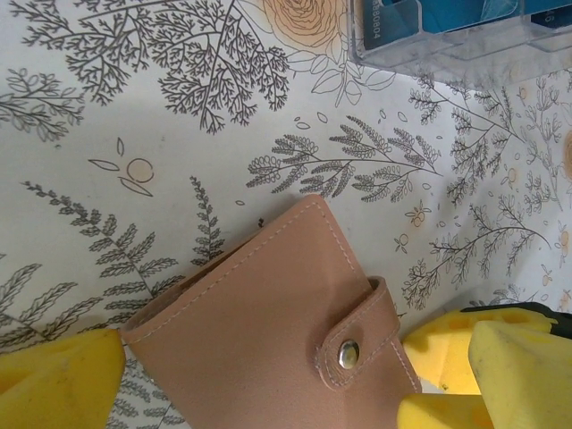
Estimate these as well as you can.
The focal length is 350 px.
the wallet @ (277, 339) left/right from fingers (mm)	left 5
